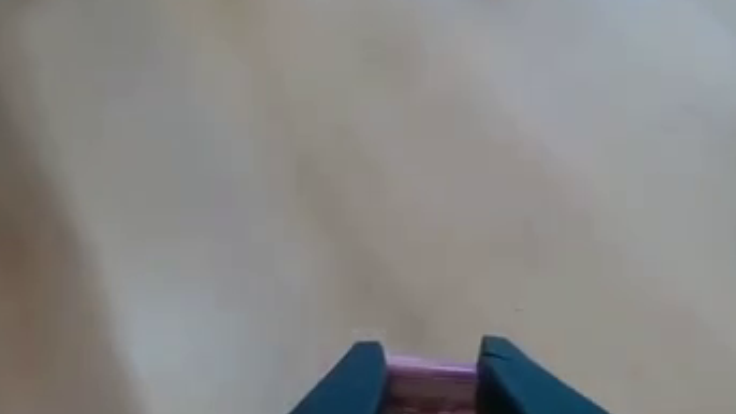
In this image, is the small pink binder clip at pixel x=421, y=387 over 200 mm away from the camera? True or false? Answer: false
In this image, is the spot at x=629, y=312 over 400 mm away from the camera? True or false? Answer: false
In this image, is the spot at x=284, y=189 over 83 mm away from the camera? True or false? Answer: true
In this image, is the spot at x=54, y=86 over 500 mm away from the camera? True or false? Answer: false
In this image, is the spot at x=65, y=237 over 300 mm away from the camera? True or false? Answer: false
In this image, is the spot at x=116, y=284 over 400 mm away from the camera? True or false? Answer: false
